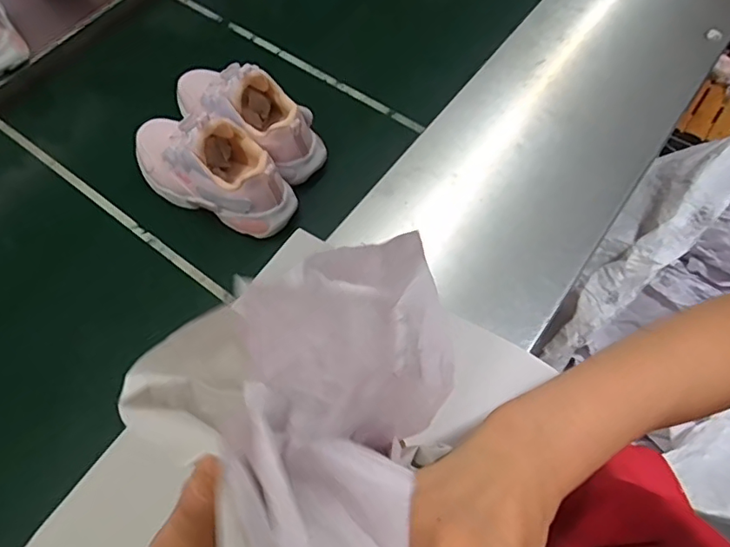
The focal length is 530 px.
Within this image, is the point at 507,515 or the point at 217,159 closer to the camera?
the point at 507,515

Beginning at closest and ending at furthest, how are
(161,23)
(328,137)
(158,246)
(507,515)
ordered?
(507,515) < (158,246) < (328,137) < (161,23)

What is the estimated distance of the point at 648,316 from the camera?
2.587 ft

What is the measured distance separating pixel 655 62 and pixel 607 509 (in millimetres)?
537

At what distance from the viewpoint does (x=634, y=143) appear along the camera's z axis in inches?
24.05

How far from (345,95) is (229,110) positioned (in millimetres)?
179

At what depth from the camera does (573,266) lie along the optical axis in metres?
0.54

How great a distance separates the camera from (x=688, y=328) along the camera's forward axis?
0.32 meters

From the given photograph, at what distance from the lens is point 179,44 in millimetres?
899

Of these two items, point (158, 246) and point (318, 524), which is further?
point (158, 246)

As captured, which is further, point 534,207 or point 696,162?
point 696,162

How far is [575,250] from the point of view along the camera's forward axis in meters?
0.55

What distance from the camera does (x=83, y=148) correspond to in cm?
80.6

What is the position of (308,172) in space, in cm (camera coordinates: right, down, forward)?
(-6.7, -12.0, 62.4)

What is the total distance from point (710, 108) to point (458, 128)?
57.8 cm

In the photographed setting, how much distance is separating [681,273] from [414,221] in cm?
45.8

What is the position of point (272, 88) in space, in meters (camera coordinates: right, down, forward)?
(-0.106, -0.212, 0.603)

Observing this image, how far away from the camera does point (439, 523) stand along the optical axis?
21.3cm

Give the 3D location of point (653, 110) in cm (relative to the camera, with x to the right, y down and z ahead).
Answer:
(34.8, -19.6, 63.6)

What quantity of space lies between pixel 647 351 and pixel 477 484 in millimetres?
146

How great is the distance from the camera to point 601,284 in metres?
0.75

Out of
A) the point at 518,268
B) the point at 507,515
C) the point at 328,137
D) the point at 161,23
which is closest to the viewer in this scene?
the point at 507,515

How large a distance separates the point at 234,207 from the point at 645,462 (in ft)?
1.76
